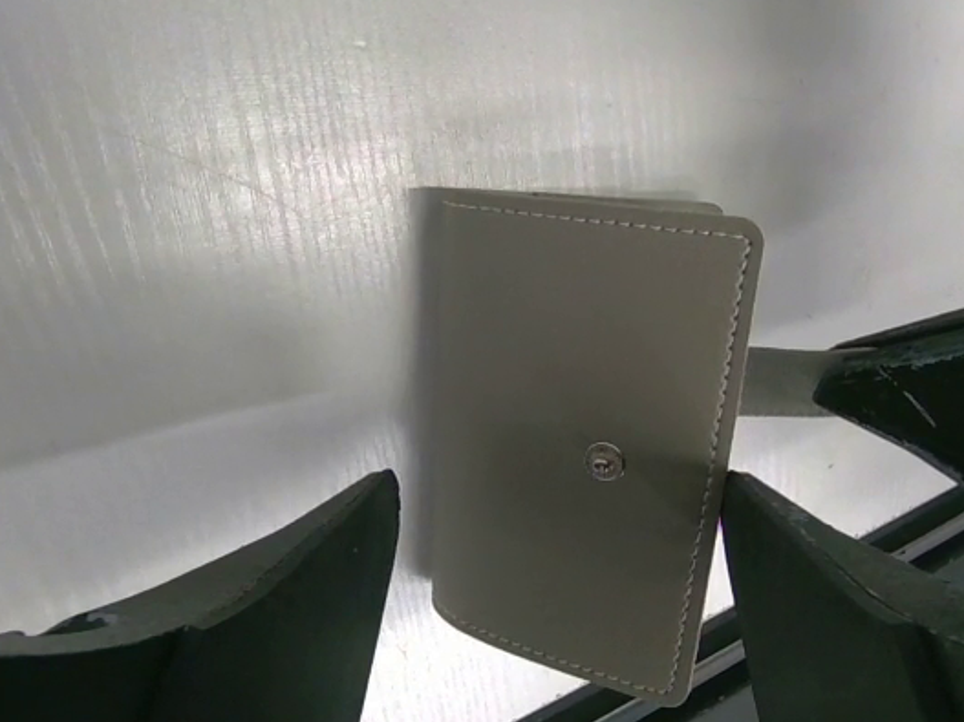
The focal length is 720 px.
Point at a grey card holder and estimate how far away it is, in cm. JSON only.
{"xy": [584, 337], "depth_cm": 14.9}
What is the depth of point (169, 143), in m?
0.138
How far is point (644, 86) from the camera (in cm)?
18.4
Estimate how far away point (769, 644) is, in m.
0.117
